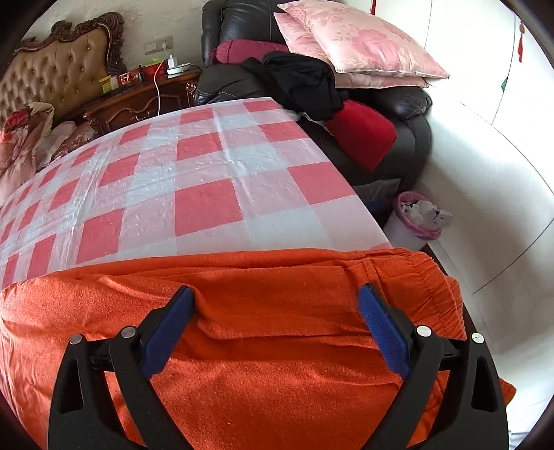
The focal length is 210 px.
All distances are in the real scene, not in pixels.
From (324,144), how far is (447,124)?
589mm

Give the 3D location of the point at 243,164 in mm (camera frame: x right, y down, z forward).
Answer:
(-36, -68, 213)

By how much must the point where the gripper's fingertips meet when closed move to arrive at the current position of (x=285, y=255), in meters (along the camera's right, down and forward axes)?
(0.004, -0.019, 0.010)

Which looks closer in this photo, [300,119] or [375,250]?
[375,250]

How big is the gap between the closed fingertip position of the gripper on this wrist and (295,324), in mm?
25

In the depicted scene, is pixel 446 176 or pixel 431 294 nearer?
pixel 431 294

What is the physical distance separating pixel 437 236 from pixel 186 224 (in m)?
0.890

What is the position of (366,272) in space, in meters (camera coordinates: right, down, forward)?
(0.059, 0.029, 0.133)

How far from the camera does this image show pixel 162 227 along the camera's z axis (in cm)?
15.9

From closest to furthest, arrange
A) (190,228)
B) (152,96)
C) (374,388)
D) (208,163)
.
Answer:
1. (374,388)
2. (190,228)
3. (208,163)
4. (152,96)

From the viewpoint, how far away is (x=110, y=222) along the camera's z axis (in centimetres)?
15.9

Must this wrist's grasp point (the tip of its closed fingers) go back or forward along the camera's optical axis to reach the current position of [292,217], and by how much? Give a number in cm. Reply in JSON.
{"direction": "forward", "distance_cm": 4.1}

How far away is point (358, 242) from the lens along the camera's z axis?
158mm

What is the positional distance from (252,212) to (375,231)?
10.4 cm

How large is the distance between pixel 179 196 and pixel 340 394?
0.199m

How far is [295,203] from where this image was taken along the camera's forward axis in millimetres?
181

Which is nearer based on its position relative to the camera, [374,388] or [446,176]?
[374,388]

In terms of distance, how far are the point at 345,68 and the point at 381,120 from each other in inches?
7.34

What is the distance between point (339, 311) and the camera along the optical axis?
121 mm

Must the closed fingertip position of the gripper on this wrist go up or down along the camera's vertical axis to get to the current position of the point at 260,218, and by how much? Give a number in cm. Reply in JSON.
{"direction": "up", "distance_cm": 4.5}

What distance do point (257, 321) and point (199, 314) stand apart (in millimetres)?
35

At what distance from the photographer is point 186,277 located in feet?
0.408

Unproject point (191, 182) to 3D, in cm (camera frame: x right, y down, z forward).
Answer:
(-8.5, -4.7, 19.4)

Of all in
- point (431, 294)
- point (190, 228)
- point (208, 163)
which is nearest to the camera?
point (431, 294)

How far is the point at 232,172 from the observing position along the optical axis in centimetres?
20.4

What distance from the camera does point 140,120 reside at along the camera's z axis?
2.312 feet

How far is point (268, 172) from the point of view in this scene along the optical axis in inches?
8.11
